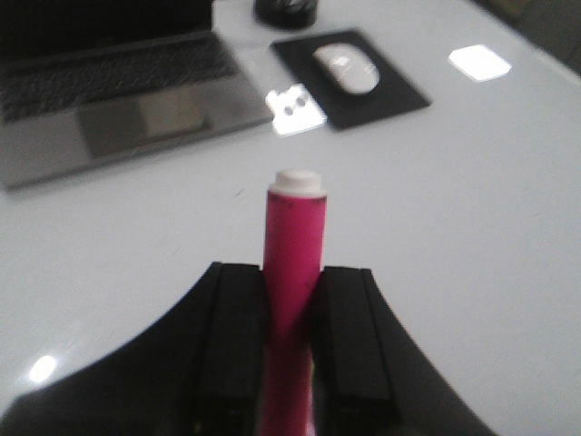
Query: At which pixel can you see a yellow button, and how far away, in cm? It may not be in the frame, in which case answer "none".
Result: none
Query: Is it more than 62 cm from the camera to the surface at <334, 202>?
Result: No.
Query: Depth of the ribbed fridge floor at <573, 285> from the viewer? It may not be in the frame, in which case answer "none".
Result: none
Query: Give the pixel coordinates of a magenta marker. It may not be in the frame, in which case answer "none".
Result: <292, 250>
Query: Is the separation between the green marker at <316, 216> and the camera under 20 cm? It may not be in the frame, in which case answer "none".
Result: none
